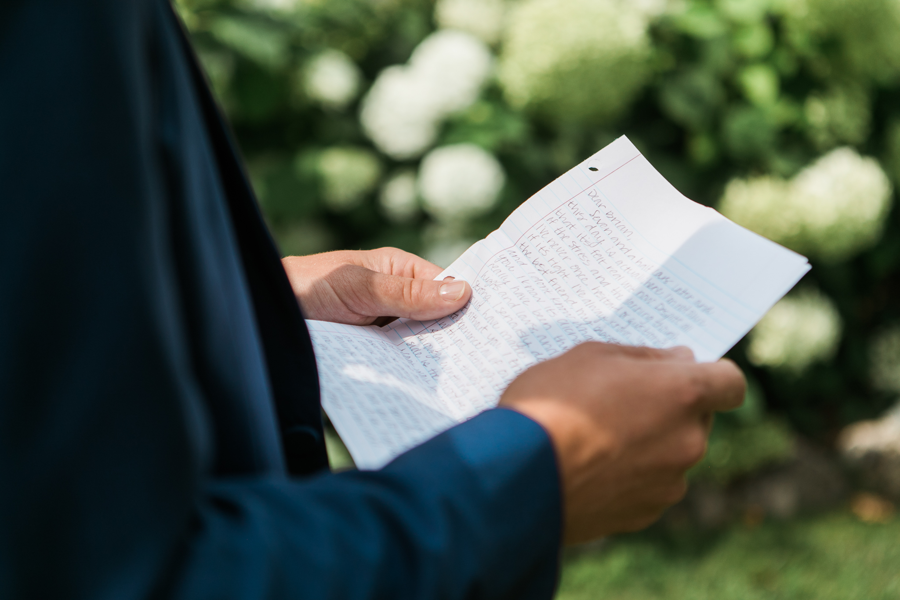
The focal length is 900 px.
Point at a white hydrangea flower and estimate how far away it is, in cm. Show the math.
Pixel: (816, 205)
Endpoints: (721, 210), (888, 201)
Span in pixels = √((888 − 721)² + (210 − 201)²) = 167 px
True span ≈ 16.0 cm
Distance = focal length × true span ÷ span in pixels = 900 × 16.0 ÷ 167 = 86.2 cm
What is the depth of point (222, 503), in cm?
28.2
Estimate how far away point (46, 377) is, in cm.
25.4
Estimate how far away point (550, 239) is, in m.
0.456
